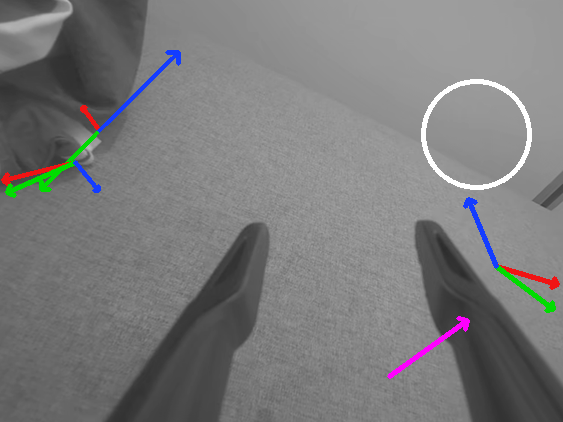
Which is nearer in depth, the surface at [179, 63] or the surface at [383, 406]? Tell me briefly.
The surface at [383, 406] is in front.

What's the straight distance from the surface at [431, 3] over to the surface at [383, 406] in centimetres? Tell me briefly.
~60.6 cm

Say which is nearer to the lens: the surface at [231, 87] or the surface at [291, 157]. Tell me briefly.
The surface at [291, 157] is closer to the camera.

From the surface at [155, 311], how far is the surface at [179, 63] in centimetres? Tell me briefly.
Around 24.3 cm.

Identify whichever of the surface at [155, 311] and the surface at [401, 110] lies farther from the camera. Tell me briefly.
The surface at [401, 110].

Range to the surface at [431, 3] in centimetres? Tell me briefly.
Somewhere near 55.2 cm.

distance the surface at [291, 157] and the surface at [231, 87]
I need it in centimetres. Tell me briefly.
Just about 10.5 cm.

